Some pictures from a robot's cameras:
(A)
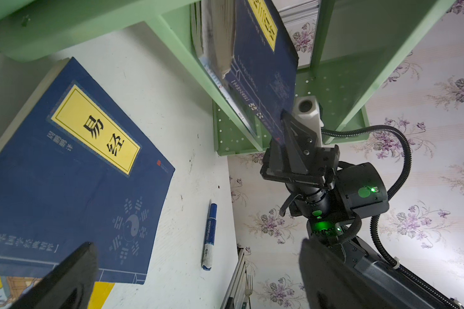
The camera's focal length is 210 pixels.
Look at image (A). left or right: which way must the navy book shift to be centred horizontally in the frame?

Right.

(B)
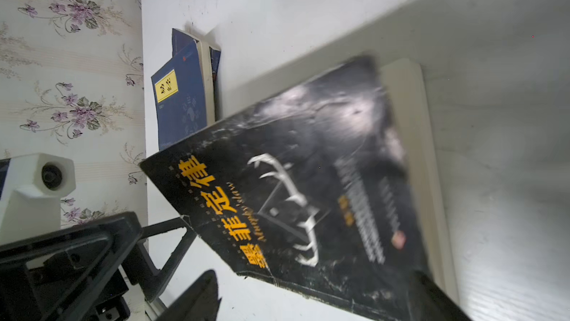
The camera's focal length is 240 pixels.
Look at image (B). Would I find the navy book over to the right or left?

Left.

